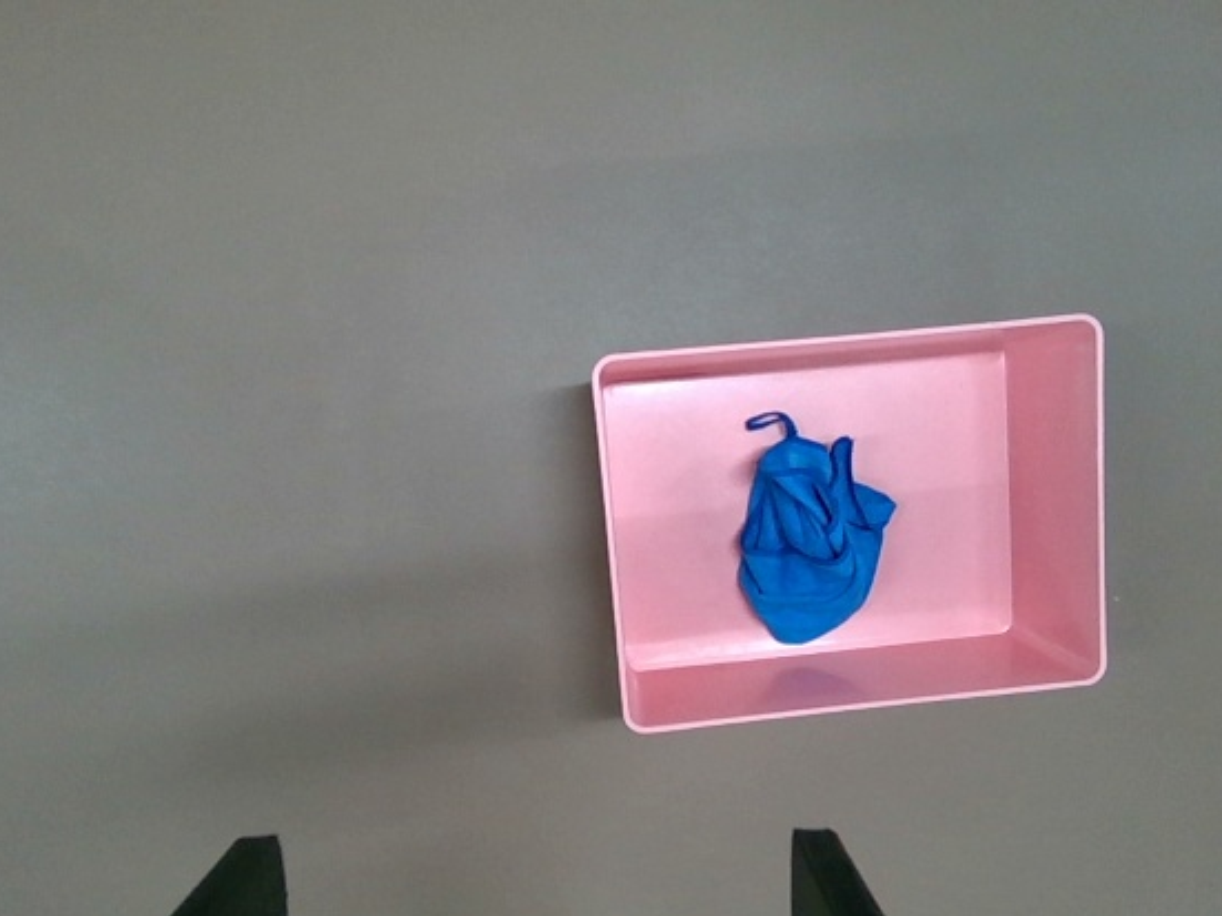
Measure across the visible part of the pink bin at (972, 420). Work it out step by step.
Physical size ≈ 33.0 cm
Opposite edges: (610, 545), (1103, 503)
Size in pixels = √((1103 − 610)² + (545 − 503)²) = 495 px
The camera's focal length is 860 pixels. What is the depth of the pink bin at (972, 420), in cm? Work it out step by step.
Depth = focal length × physical size / size in pixels = 860 × 33.0 / 495 = 57.3 cm
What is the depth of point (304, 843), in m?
0.66
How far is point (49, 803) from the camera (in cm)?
64.7
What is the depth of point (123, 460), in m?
0.61
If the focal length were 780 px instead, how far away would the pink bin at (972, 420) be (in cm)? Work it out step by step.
Depth = focal length × physical size / size in pixels = 780 × 33.0 / 495 = 52.0 cm
